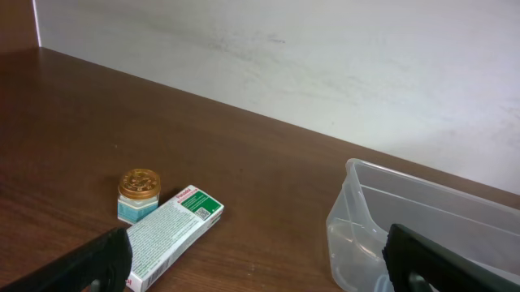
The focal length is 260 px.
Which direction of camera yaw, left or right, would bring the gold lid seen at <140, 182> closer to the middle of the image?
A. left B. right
A

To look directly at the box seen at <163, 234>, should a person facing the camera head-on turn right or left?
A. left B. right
B

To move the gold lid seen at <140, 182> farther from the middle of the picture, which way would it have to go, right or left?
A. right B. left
B

